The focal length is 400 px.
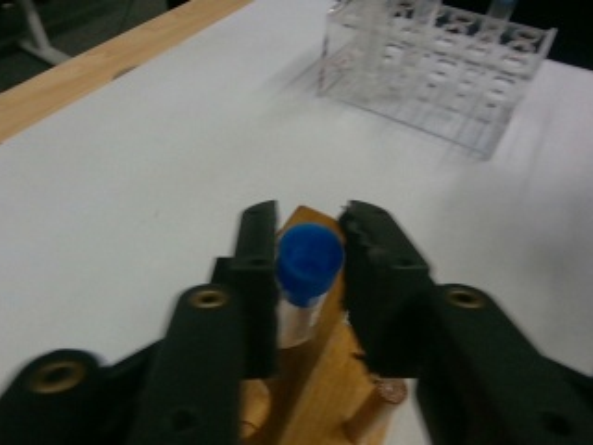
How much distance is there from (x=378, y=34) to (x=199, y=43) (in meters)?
0.198

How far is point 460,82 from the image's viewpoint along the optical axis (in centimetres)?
30.0

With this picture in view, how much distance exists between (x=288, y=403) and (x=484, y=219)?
0.224 metres

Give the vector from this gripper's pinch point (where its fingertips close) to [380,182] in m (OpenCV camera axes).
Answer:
(0.057, -0.036, 0.182)

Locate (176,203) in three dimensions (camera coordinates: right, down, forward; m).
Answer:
(-0.081, -0.013, 0.268)

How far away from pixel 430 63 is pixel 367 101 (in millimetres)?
66

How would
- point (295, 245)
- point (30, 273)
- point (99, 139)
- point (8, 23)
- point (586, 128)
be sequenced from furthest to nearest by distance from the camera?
point (8, 23)
point (586, 128)
point (99, 139)
point (30, 273)
point (295, 245)

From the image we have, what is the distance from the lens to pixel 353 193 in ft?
0.940

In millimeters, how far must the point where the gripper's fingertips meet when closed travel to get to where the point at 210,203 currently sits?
170

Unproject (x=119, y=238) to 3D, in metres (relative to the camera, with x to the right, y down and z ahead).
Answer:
(-0.111, 0.010, 0.245)

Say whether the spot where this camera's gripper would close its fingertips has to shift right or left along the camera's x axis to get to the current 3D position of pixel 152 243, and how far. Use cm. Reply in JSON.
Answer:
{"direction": "left", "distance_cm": 9.2}

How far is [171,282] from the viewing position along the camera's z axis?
0.228 metres

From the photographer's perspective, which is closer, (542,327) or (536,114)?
(542,327)

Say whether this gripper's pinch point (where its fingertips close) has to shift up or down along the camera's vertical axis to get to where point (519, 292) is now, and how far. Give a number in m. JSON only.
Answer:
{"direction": "down", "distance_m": 0.033}

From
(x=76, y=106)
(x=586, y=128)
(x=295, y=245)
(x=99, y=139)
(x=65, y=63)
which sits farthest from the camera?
(x=65, y=63)

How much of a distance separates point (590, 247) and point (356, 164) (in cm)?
16.1

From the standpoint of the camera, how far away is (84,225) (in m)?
0.249

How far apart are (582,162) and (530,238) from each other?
0.352 ft

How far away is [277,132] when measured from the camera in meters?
0.326

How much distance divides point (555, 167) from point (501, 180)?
0.051m

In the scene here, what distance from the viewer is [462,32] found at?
313 millimetres

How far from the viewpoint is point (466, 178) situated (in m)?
0.305

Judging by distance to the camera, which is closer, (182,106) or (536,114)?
(182,106)

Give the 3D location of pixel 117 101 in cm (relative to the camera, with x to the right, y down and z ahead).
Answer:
(-15.4, -10.4, 33.7)

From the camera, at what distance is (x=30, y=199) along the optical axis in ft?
0.851

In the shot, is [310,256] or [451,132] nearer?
[310,256]

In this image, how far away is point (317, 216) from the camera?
15.5 cm
